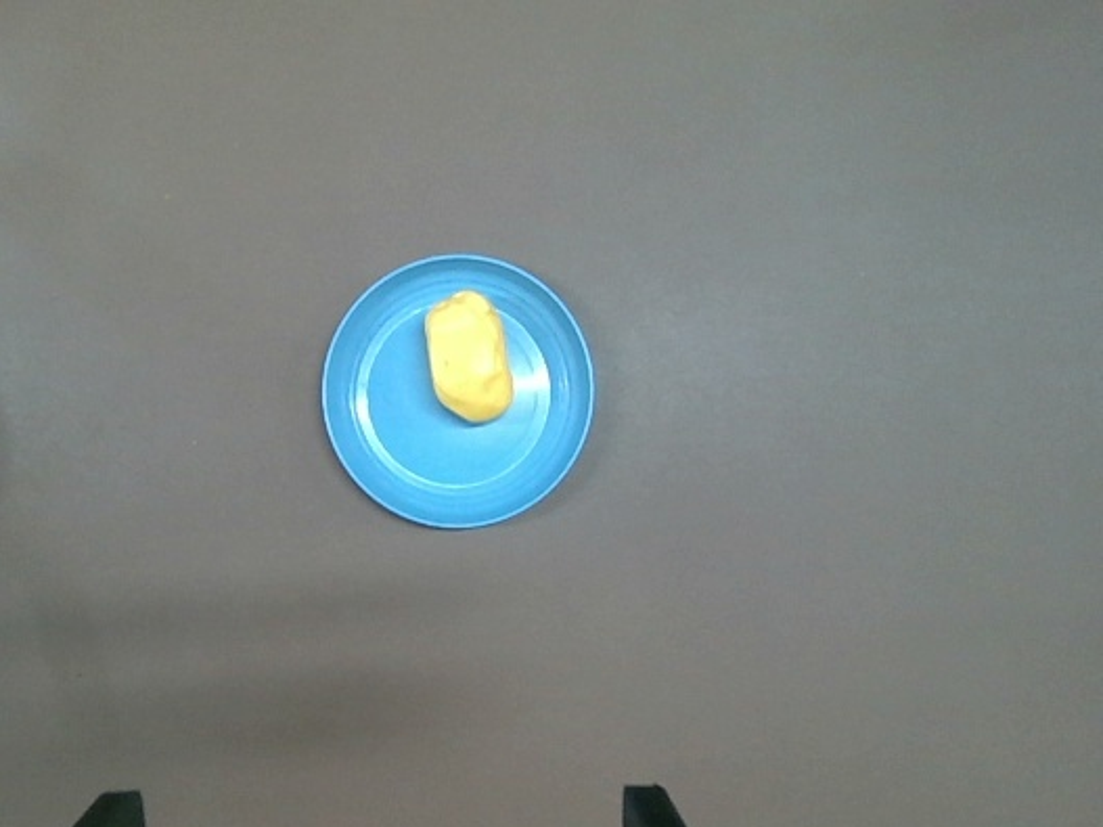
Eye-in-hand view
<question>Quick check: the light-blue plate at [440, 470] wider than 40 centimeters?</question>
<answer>no</answer>
